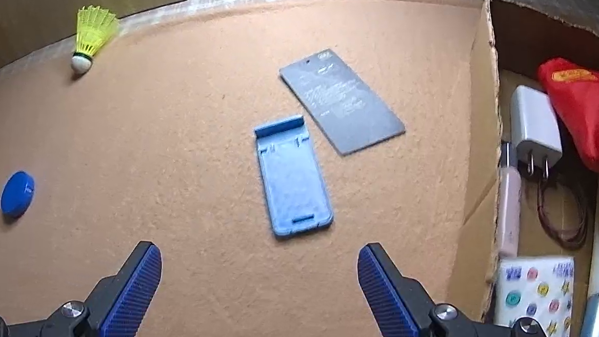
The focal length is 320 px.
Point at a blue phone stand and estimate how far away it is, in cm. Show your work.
Pixel: (293, 179)
Edge pixels: (262, 184), (320, 169)
Size in pixels = sqrt((320 - 262)**2 + (184 - 169)**2) = 60 px
True size ~ 3.7 cm
Distance from the camera = focal length * true size / size in pixels = 320 * 3.7 / 60 = 19.7 cm
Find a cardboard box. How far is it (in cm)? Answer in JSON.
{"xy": [479, 135], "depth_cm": 15.2}
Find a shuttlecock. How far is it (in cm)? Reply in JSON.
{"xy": [92, 38], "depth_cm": 32.3}
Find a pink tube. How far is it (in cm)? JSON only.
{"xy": [508, 212], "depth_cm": 13.0}
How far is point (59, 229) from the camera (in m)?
0.23
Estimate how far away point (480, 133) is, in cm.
15.1
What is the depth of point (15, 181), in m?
0.26
